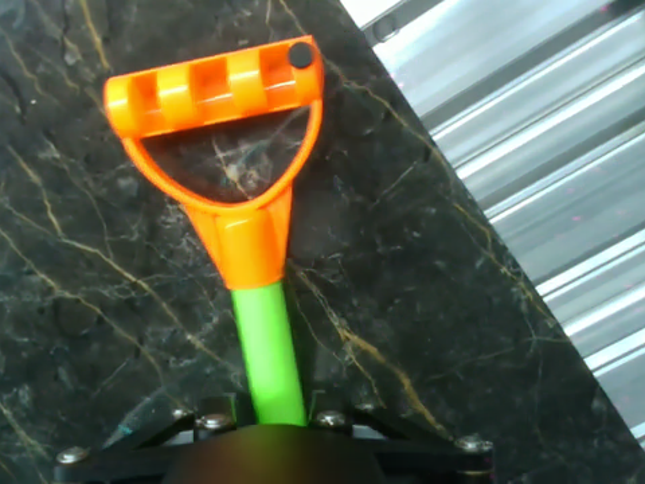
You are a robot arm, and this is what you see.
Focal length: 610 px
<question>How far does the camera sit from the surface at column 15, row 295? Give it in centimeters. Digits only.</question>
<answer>25.5</answer>
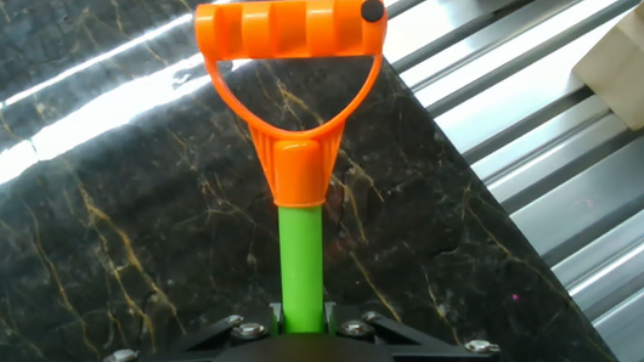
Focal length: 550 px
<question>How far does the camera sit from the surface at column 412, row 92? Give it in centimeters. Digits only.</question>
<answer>37.9</answer>
